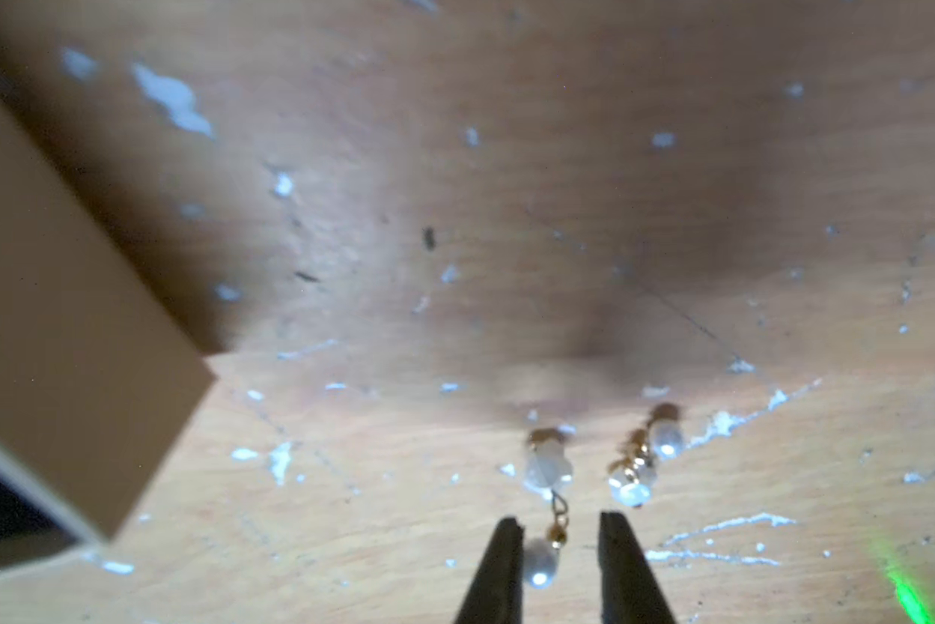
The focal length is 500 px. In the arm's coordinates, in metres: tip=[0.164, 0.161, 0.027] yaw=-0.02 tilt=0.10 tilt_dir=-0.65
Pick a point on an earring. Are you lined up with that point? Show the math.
Earring: pixel (657, 443)
Where the gripper would land: (558, 447)
Gap right in the image ≈ 0.023 m
Gap up in the image ≈ 0.000 m
Image right, in the arm's axes = (cos(yaw), sin(yaw)) = (cos(-0.02), sin(-0.02)) = (1.000, -0.020)
Image up, in the arm's axes = (-sin(yaw), cos(yaw)) = (0.020, 1.000)
Move = gap right × image right + gap up × image up = 0.023 × (1.000, -0.020) + 0.000 × (0.020, 1.000) = (0.023, 0.000) m
Target = tip + move = (0.164, 0.161) + (0.023, 0.000) = (0.187, 0.161) m
Length of the move = √(0.023² + 0.000²) = 0.023 m
Lined up (within 0.02 m)? 0.023 ≥ 0.02, so no
